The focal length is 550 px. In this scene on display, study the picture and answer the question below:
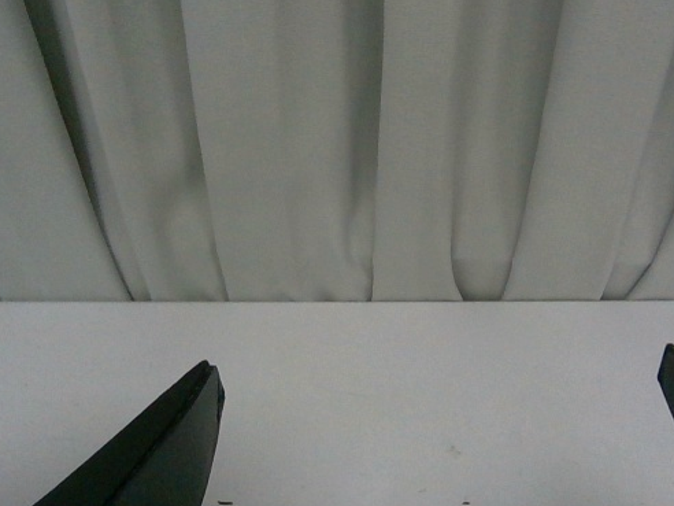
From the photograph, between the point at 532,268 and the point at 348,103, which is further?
the point at 532,268

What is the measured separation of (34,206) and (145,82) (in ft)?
0.533

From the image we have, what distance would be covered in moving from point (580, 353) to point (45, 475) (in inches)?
16.91

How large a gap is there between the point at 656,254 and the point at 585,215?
9.8cm

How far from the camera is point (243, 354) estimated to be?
49.2 cm

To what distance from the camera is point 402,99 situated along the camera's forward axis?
0.396 metres

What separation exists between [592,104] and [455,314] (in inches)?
9.02

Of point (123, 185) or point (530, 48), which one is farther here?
point (123, 185)

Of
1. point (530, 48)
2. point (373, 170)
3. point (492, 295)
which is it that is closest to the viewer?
point (530, 48)

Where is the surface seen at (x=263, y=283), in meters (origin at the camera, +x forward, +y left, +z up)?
(0.535, 0.070, -0.029)

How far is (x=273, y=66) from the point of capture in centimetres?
39.6

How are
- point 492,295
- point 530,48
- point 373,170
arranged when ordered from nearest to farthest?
point 530,48, point 373,170, point 492,295

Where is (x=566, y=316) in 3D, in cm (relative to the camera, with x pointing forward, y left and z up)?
(51.1, -22.1, -6.1)

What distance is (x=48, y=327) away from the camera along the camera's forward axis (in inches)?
21.24

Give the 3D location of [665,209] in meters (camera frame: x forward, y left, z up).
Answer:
(0.456, -0.287, 0.038)

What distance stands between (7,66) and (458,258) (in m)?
0.397

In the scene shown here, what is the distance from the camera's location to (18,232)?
1.702 feet

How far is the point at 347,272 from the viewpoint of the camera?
0.522 meters

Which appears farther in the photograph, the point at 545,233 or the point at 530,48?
the point at 545,233

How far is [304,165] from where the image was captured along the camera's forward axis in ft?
1.480

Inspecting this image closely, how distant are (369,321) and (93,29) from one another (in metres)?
0.329

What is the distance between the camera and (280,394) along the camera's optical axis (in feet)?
1.471

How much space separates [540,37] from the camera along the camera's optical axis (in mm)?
386
